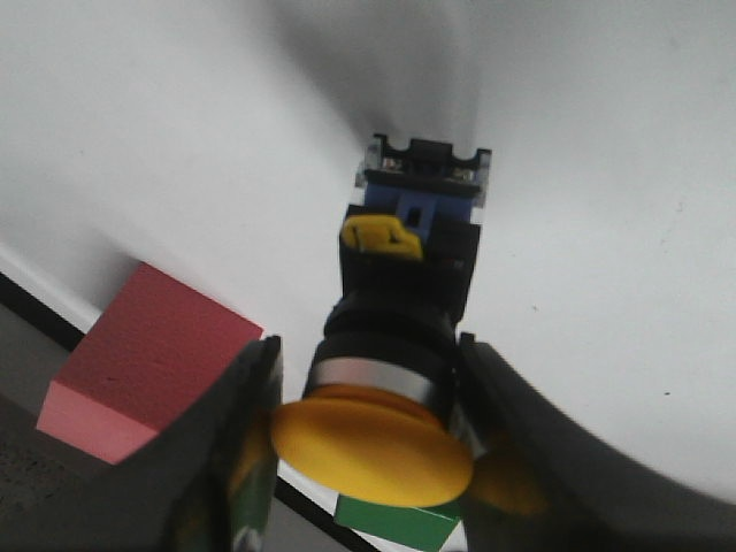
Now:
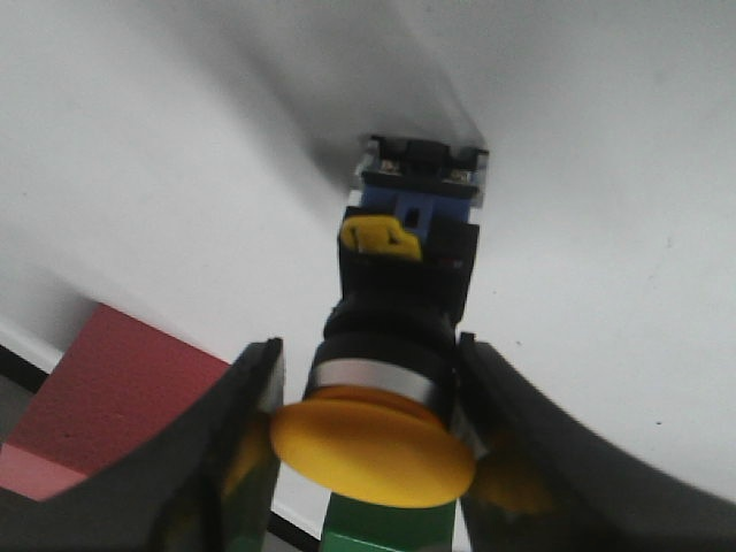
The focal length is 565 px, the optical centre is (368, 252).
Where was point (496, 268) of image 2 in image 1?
[516, 231]
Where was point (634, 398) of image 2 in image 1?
[644, 366]
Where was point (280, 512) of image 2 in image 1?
[295, 483]
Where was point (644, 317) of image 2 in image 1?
[655, 283]
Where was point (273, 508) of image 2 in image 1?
[289, 479]
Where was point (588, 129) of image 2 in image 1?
[607, 93]
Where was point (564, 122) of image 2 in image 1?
[585, 86]
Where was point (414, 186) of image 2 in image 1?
moved
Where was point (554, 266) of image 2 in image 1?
[572, 229]
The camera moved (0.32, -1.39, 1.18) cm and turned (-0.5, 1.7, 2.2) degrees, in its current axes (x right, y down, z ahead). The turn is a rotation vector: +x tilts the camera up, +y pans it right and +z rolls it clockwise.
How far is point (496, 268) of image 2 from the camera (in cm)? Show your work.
Match in image 1: (516, 231)
Lens distortion: small
Without the rotation = (516, 231) rotated by (0.5, -1.7, -2.2) degrees = (497, 221)
Shift in y = 221 - 268 = -47 px
Pixels from centre = 221 - 252 = -31 px
Depth = (focal length · move down - pixels from centre · move ahead) / shift = (565 · (-1.39) - (-31) · 1.18) / (-47) = (-785.35 - (-36.58)) / (-47) = -748.77 / (-47) = 15.9 cm
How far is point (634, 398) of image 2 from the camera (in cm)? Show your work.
Match in image 1: (644, 366)
Lens distortion: small
Without the rotation = (644, 366) rotated by (0.5, -1.7, -2.2) degrees = (627, 349)
Shift in y = 349 - 398 = -49 px
Pixels from centre = 349 - 252 = 97 px
Depth = (focal length · move down - pixels from centre · move ahead) / shift = (565 · (-1.39) - 97 · 1.18) / (-49) = (-785.35 - 114.46) / (-49) = -899.81 / (-49) = 18.4 cm
